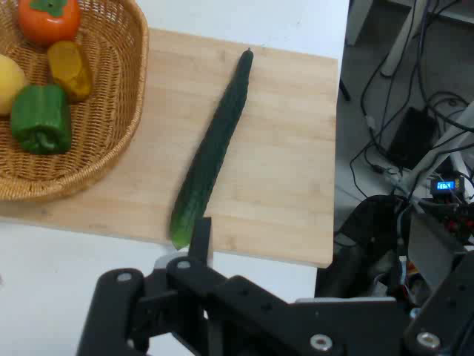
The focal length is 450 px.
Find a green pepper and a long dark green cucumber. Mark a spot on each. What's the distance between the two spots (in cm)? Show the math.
Green pepper: at (41, 118), depth: about 55.2 cm
Long dark green cucumber: at (212, 148), depth: about 60.7 cm
Offset across the image: about 20.9 cm
Depth offset = 60.7 - 55.2 = 5.5 cm
Straight-line distance = sqrt(offset across the image^2 + depth offset^2) = sqrt(20.9^2 + 5.5^2) = 21.6 cm
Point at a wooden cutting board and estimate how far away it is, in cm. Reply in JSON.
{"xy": [289, 186], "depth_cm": 62.8}
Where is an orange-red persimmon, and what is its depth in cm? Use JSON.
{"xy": [49, 18], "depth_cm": 63.3}
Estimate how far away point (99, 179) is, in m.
0.593
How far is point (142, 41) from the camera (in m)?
0.623
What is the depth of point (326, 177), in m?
0.641
